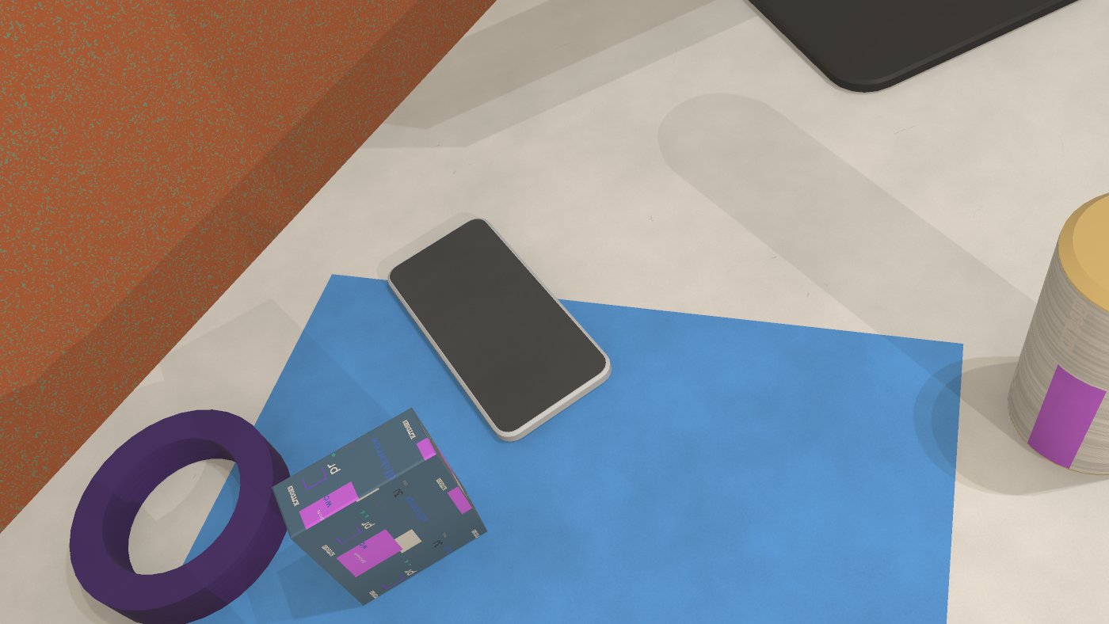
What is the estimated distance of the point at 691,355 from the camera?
19.71 inches

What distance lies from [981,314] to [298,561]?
14.57 inches

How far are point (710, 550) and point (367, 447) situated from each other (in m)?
0.164

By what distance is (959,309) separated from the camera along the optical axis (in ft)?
1.587

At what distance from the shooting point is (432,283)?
559 mm

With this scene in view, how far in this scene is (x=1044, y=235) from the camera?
49.9 centimetres

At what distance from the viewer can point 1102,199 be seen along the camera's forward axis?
359 mm

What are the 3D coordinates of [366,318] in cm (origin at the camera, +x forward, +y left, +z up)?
(56.5, 11.3, -0.4)

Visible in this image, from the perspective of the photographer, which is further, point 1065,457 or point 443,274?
point 443,274

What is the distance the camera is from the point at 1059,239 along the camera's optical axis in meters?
0.357

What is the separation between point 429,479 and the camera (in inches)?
16.16

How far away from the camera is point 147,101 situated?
67.0cm

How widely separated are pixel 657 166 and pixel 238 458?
0.301 m

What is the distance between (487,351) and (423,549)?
0.393 feet

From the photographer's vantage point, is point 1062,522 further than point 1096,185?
No

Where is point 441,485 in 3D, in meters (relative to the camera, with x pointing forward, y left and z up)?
(0.418, 0.050, -0.077)

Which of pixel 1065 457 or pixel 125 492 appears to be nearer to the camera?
pixel 1065 457
